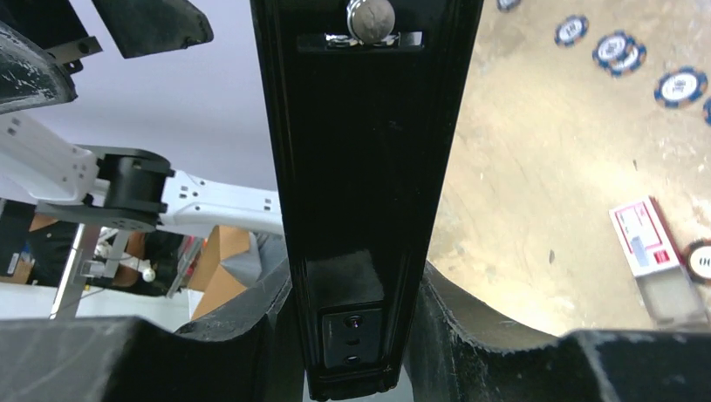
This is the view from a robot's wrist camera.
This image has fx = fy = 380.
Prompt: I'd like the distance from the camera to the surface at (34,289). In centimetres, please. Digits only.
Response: 244.1

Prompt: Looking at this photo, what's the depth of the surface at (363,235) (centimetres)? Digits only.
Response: 8.6

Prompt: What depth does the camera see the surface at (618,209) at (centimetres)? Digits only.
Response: 36.1

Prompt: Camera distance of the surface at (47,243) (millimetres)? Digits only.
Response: 1045

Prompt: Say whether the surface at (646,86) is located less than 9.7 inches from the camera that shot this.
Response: No

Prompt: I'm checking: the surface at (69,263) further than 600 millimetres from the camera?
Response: Yes

